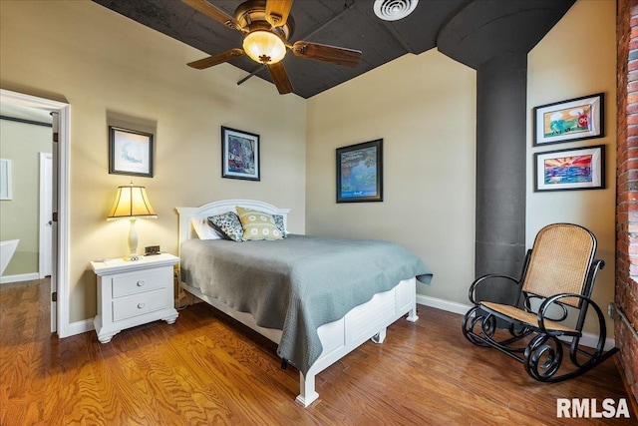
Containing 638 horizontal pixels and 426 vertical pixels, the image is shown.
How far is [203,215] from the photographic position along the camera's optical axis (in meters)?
3.19

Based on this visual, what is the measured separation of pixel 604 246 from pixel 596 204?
1.14 ft

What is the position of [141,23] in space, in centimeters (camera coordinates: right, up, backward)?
(-189, 201, -278)

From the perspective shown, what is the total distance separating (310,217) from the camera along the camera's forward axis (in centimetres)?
443

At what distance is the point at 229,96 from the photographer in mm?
3521

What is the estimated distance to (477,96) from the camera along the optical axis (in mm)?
2652

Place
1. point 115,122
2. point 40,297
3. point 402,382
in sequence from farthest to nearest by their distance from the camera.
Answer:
point 40,297
point 115,122
point 402,382

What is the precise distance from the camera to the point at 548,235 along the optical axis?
2137 millimetres

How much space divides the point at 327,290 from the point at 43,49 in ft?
10.3

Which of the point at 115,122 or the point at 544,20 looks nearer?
the point at 544,20

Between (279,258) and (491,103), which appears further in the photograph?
(491,103)

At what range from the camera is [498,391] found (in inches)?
64.1

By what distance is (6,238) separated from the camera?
153 inches

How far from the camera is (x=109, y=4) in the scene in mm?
2535

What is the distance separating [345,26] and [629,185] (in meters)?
2.63

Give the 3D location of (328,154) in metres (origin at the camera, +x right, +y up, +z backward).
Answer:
(0.15, 0.93, -4.16)

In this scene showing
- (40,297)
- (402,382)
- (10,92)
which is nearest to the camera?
(402,382)

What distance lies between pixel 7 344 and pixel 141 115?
2.30 meters

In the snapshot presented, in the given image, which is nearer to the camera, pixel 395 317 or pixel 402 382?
pixel 402 382

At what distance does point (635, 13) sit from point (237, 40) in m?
3.22

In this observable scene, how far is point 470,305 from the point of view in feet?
9.09

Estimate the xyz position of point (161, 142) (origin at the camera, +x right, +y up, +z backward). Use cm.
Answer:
(-176, 79, -293)

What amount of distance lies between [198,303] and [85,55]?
2.76 metres
